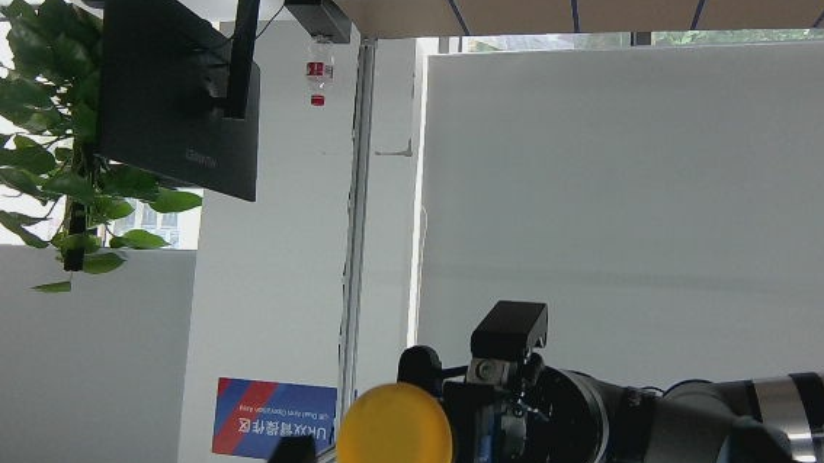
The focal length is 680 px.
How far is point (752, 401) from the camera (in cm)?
56.2
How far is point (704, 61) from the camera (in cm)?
252.7
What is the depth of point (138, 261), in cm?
284.3
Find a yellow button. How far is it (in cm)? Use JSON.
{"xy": [396, 434], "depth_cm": 35.5}
